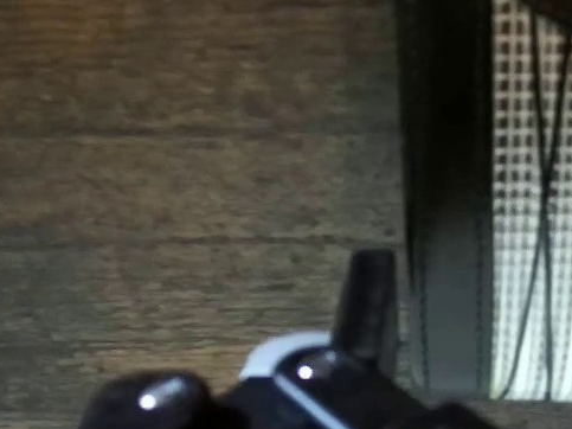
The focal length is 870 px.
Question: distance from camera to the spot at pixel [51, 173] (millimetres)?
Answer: ~217 millimetres

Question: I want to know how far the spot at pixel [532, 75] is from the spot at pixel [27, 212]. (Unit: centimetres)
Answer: ~12.8 centimetres

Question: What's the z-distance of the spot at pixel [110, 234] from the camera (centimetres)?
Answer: ~22.0 centimetres

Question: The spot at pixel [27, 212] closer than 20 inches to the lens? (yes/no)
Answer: Yes

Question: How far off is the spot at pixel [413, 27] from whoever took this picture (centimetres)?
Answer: ~15.4 centimetres

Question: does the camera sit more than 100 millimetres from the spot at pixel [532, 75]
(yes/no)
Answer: Yes

